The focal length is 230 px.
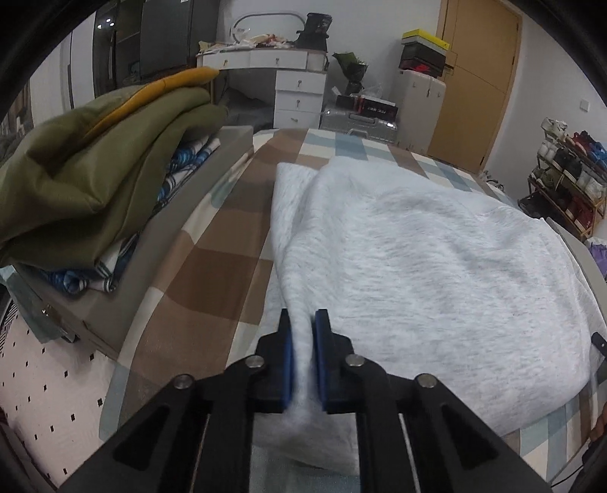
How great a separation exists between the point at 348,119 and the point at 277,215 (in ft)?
4.445

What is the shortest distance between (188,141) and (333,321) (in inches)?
8.53

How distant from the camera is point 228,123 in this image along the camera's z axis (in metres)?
1.529

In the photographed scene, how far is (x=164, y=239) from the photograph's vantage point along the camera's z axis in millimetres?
184

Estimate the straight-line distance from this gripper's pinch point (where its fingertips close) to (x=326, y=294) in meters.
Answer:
0.026

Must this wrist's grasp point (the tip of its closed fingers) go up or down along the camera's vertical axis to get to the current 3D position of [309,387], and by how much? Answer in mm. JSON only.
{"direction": "down", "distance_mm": 21}

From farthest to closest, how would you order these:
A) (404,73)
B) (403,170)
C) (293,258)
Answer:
(404,73) > (403,170) > (293,258)

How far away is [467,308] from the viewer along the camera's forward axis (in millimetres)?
150

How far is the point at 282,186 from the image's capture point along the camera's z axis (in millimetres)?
240

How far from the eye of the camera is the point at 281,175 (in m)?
0.255

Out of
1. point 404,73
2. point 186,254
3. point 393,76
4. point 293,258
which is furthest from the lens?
point 393,76

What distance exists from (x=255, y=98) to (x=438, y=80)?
4.764 ft

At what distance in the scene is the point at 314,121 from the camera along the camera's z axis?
1470mm

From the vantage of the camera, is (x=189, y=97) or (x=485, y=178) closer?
(x=189, y=97)

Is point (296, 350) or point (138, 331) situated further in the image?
point (138, 331)

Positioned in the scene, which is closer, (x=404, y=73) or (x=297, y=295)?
(x=297, y=295)

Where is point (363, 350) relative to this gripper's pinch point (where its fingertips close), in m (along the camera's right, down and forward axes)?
(0.037, 0.021, 0.001)

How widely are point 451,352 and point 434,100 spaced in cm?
175.9

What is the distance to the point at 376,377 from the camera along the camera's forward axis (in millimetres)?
72

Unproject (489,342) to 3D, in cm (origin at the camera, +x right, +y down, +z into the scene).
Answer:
(14.0, 6.3, 12.7)

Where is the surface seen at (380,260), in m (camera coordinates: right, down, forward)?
(0.064, 0.001, 0.187)

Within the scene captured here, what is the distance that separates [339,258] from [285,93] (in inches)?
64.63

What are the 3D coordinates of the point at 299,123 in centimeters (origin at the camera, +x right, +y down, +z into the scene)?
(-3.0, -98.0, 149.3)

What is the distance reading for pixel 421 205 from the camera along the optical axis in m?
0.222

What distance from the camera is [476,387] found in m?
0.107

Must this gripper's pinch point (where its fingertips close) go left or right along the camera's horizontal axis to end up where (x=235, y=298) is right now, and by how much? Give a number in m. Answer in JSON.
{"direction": "left", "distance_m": 0.052}

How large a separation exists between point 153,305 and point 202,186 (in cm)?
14.9
